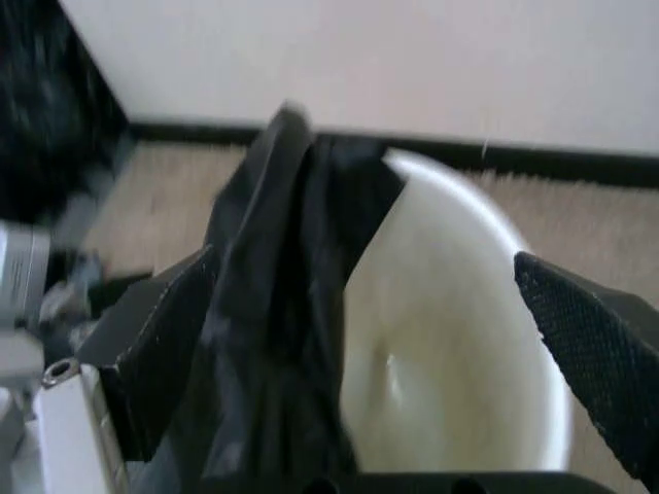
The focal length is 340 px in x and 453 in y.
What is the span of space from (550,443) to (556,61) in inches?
17.06

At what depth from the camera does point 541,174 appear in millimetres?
576

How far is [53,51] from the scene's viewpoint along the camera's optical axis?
680 millimetres

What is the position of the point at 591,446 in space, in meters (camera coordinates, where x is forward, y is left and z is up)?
(0.408, -0.332, -0.183)

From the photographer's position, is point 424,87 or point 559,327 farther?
point 424,87

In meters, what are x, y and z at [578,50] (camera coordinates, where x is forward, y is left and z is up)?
(0.440, -0.340, 0.198)

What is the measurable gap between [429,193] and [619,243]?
1.433 feet

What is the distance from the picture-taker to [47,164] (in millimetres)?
696

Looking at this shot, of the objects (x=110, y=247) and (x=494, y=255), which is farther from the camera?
(x=110, y=247)

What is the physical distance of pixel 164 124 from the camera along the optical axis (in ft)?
2.529

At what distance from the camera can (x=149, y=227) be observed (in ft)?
2.298

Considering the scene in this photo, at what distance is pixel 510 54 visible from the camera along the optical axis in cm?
46.7

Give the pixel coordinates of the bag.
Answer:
(278, 310)

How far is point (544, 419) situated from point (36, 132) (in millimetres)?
891

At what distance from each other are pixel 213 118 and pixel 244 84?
12.1 centimetres

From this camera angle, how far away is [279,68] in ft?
1.943

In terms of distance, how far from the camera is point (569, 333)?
0.294 feet

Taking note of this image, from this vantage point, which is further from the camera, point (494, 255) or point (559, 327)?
point (494, 255)
